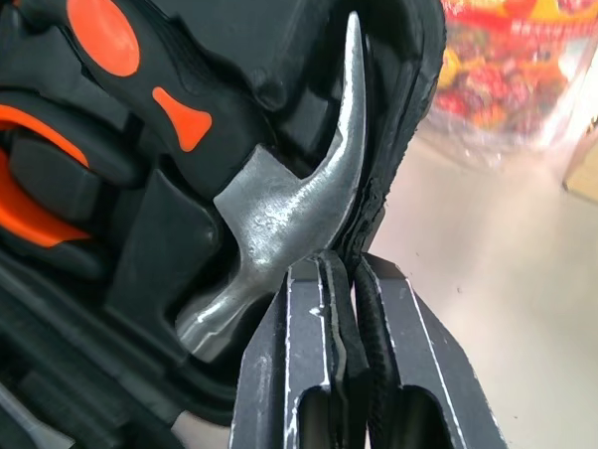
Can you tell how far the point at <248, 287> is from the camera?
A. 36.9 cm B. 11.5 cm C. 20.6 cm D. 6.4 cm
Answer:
B. 11.5 cm
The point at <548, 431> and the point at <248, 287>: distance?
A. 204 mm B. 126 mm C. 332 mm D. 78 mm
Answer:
B. 126 mm
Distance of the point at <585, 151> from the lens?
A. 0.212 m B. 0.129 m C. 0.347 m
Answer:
A. 0.212 m
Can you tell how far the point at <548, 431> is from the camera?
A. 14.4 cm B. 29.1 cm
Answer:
A. 14.4 cm
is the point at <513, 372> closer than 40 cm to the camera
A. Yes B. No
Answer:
A. Yes
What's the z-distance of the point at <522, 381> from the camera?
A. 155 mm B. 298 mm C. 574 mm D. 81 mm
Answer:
A. 155 mm
